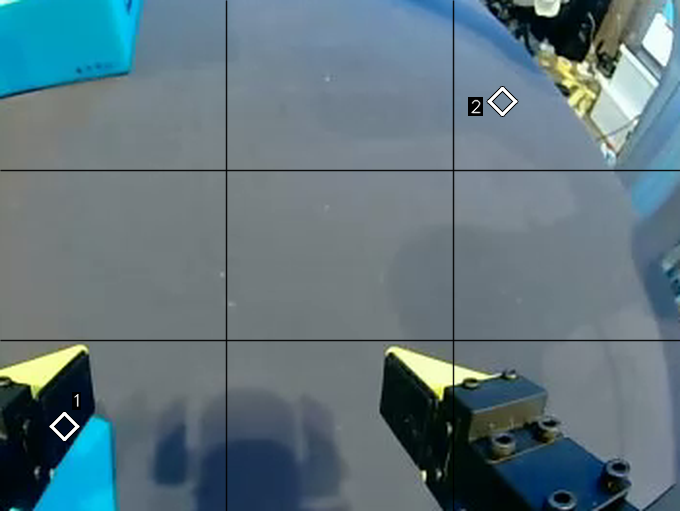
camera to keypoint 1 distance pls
8.1 cm
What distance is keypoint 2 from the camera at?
51.2 cm
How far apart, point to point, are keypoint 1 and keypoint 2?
58.1 cm
